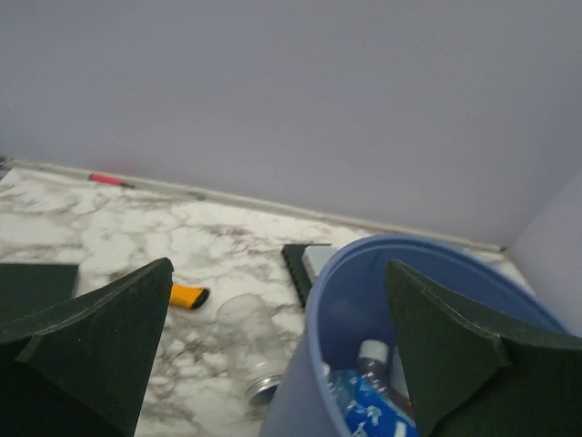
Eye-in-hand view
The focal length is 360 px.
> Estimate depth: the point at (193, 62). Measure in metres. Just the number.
0.588
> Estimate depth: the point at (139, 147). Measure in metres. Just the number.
0.676
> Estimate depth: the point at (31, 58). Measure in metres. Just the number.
0.559
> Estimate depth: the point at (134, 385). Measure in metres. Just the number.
0.113
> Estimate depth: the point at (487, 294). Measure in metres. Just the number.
0.335
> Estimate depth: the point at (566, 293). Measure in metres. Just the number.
0.799
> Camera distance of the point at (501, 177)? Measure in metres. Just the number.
0.808
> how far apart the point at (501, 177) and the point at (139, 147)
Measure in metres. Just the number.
0.781
